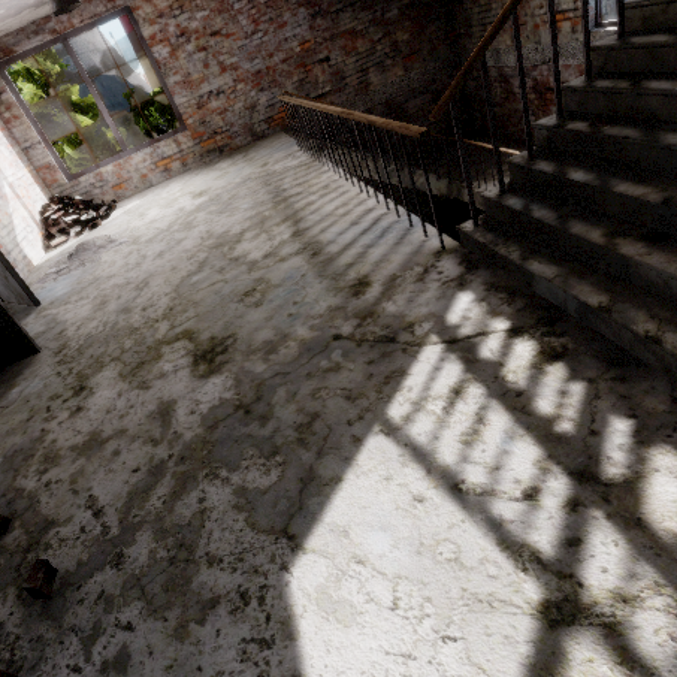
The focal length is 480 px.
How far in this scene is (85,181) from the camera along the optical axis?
9.07m

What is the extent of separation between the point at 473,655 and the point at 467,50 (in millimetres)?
10763

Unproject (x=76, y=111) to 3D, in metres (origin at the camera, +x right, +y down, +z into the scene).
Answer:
(-13.07, -11.33, 22.65)

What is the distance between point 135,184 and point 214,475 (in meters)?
8.79

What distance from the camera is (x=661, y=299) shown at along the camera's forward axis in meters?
2.05

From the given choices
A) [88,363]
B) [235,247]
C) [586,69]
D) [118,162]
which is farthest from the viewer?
[118,162]

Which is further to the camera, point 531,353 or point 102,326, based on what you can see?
point 102,326

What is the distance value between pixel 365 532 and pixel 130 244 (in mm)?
5768

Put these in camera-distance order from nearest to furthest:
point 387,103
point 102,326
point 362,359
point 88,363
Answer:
point 362,359 → point 88,363 → point 102,326 → point 387,103

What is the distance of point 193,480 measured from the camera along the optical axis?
2.27 meters

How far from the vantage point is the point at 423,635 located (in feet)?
4.76

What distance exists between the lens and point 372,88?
9744mm

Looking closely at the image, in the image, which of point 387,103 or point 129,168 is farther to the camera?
point 387,103

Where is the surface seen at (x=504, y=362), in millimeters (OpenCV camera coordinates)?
(750, 105, 2256)

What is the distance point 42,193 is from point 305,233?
7030 mm

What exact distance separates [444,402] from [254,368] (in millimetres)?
1215

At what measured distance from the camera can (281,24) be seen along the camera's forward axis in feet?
28.7

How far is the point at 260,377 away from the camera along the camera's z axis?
2.78 metres

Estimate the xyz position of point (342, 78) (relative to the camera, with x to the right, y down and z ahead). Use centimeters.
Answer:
(6, -523, 949)

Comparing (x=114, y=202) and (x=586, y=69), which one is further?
(x=114, y=202)

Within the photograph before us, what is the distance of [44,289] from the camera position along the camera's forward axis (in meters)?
5.97

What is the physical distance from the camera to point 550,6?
257cm

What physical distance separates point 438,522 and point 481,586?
0.25 meters
